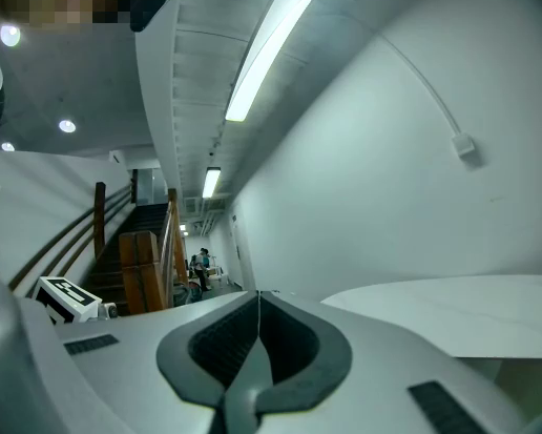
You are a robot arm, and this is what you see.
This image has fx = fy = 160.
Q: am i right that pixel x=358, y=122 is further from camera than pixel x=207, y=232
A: no
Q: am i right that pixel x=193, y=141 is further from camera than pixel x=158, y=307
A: yes
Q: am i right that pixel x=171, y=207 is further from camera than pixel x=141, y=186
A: no
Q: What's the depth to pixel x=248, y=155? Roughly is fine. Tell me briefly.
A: 246 centimeters or so.
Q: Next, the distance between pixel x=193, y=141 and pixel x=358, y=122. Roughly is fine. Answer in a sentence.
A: That's roughly 188 centimeters.
